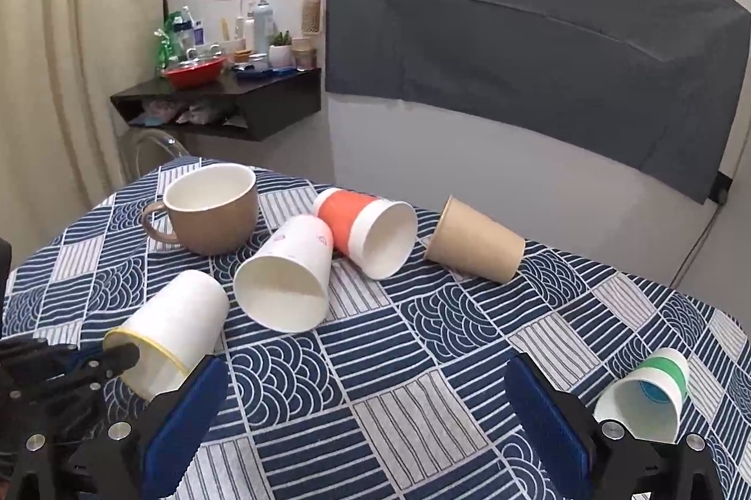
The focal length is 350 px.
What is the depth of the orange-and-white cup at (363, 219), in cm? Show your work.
True span ≈ 6.2 cm
Endpoints: (355, 263), (369, 196)
Span in the image = √((369 − 355)² + (263 − 196)²) = 68 px
Depth = focal length × true span ÷ span in the image = 350 × 6.2 ÷ 68 = 31.9 cm
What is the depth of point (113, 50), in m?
0.74
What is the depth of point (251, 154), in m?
1.18
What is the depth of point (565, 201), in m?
0.81
